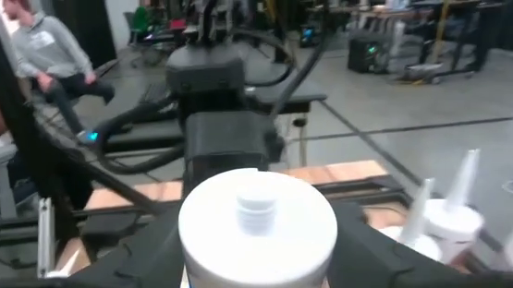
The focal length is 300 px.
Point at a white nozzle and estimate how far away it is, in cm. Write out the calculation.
Pixel: (456, 199)
Edges: (451, 211), (478, 150)
Span in pixels = √((478 - 451)² + (211 - 150)²) = 67 px
True span ≈ 6.3 cm
Distance from the camera = focal length · true span / span in pixels = 300 · 6.3 / 67 = 28.2 cm
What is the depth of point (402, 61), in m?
4.444
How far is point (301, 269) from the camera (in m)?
0.075
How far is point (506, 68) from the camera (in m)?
4.117
